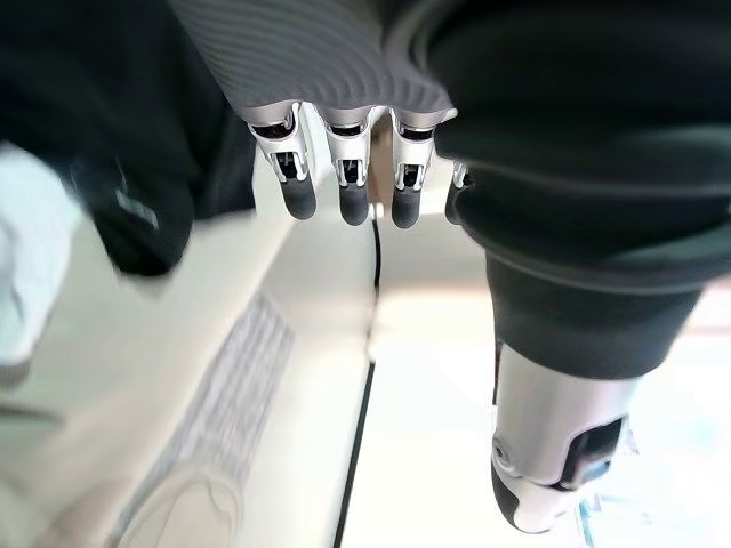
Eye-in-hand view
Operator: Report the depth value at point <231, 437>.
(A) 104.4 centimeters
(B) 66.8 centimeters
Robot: A
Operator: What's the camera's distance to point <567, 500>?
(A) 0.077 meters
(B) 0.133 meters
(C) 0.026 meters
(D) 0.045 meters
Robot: A
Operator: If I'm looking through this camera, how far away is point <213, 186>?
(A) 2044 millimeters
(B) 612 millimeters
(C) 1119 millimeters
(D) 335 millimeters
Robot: D
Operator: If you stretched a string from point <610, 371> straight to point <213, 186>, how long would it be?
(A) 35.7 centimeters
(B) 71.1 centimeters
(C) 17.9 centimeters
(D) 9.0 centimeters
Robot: A
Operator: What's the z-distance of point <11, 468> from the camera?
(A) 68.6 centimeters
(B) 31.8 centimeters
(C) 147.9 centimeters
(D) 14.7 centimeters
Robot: B
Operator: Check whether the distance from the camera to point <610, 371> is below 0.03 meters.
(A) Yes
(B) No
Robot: B
